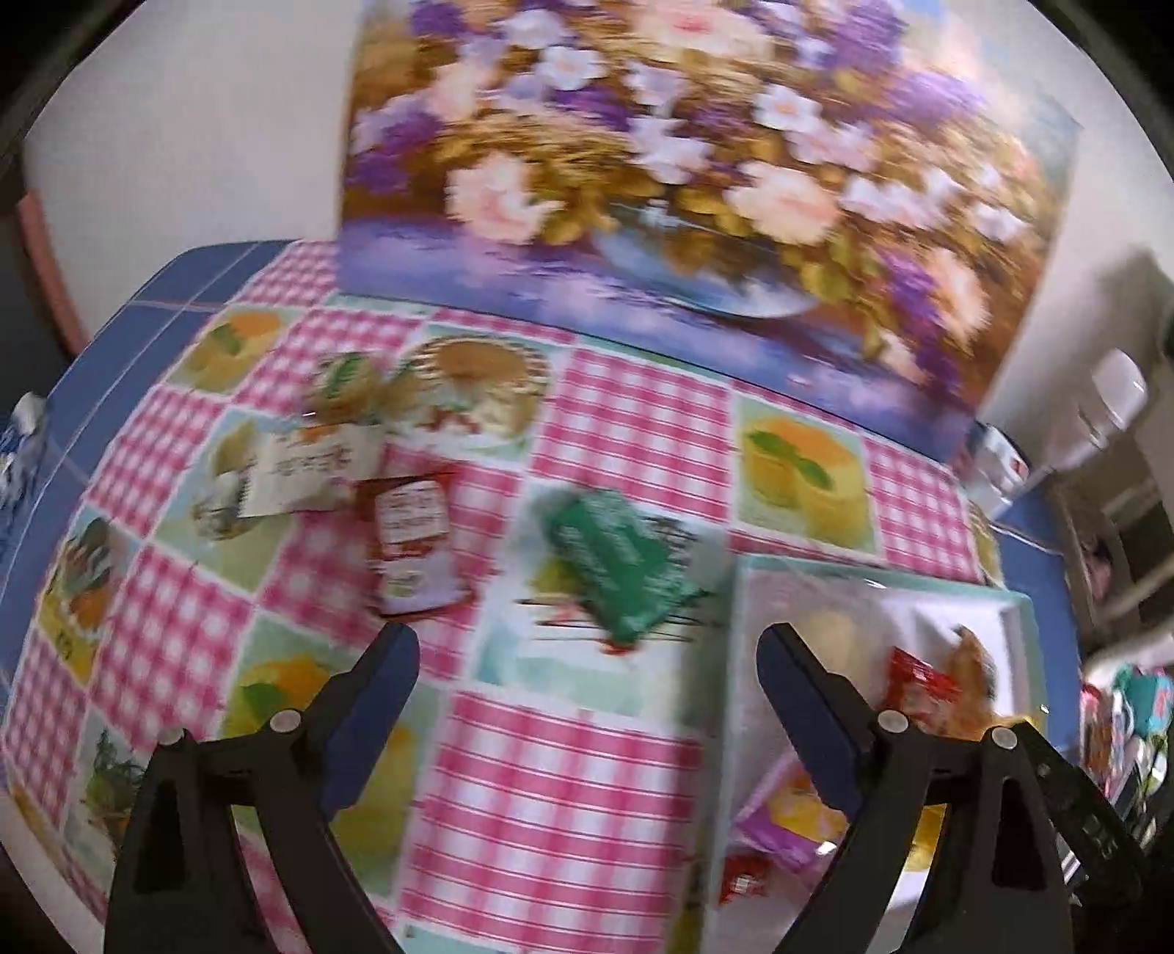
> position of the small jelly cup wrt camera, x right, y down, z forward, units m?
-0.157, -0.078, 0.251
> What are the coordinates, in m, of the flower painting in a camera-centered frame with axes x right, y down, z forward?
0.050, -0.227, 0.233
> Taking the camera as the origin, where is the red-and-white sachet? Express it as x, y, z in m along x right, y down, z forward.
-0.081, 0.019, 0.200
